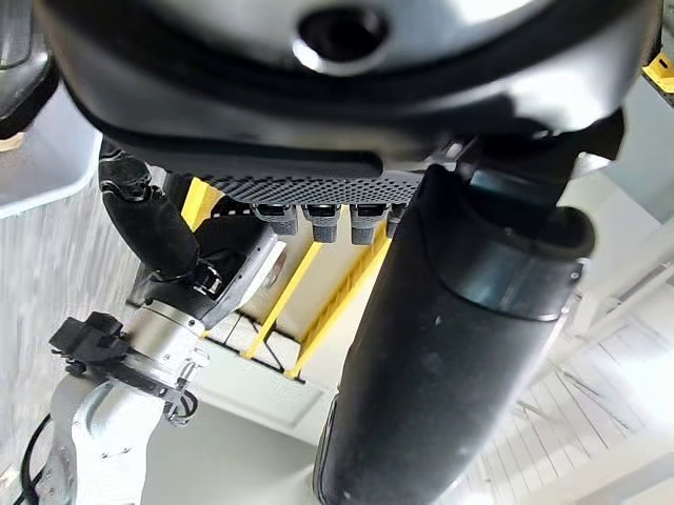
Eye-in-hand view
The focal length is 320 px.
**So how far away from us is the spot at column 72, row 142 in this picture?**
The spot at column 72, row 142 sits about 475 mm away.

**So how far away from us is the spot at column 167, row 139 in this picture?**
The spot at column 167, row 139 sits about 64 mm away.

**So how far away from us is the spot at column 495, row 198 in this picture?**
The spot at column 495, row 198 sits about 65 mm away.

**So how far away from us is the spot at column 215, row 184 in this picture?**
The spot at column 215, row 184 sits about 89 mm away.

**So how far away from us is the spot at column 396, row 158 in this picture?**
The spot at column 396, row 158 sits about 67 mm away.

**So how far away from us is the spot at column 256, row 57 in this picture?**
The spot at column 256, row 57 sits about 50 mm away.

